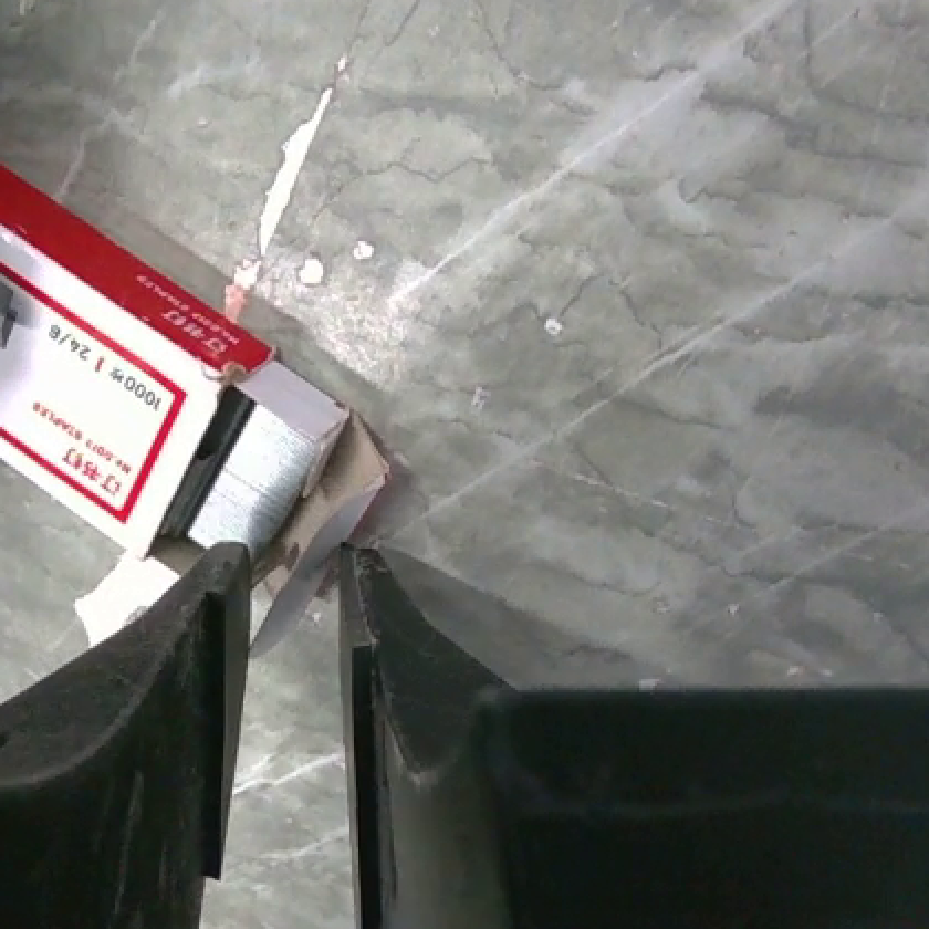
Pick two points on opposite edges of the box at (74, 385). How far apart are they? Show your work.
Actual size ≈ 4.0 cm
Edge pixels: (16, 470), (156, 269)
Size in pixels = √((156 - 16)² + (470 - 269)²) = 245 px
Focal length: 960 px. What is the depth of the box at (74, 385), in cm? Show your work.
Depth = focal length × actual size / size in pixels = 960 × 4.0 / 245 = 15.7 cm
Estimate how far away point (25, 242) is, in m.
0.141
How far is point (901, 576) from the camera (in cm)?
12.8
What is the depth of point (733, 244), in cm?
12.1
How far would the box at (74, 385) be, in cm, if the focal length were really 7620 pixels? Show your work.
Depth = focal length × actual size / size in pixels = 7620 × 4.0 / 245 = 124.4 cm
